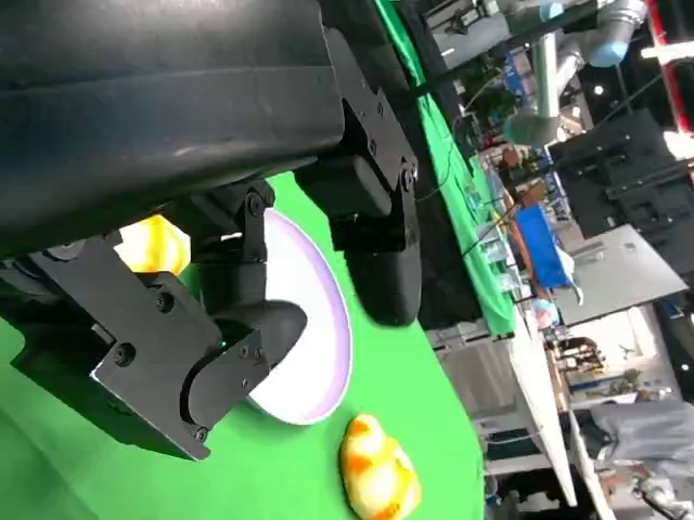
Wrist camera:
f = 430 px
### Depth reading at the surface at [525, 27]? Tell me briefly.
Maybe 1.34m.

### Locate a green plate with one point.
This image doesn't seem to have a green plate in it.

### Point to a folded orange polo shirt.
I'd need a view that shows the folded orange polo shirt, and this one doesn't.

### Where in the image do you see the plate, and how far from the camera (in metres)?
[325, 358], 0.43m

